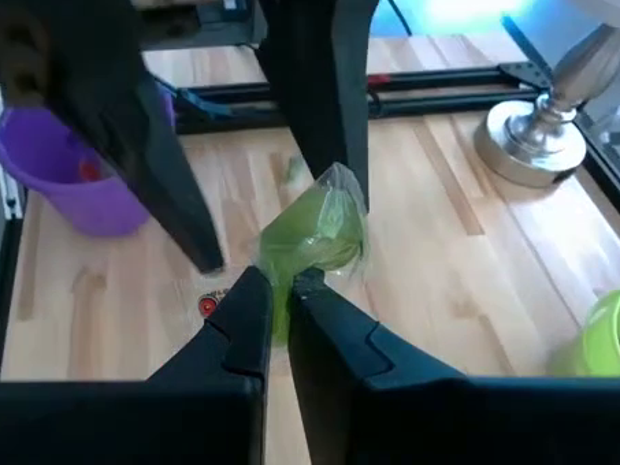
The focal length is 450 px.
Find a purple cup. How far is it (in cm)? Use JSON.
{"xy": [39, 149], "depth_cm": 46.6}
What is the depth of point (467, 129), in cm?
62.5
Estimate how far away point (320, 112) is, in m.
0.138
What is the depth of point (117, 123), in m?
0.104
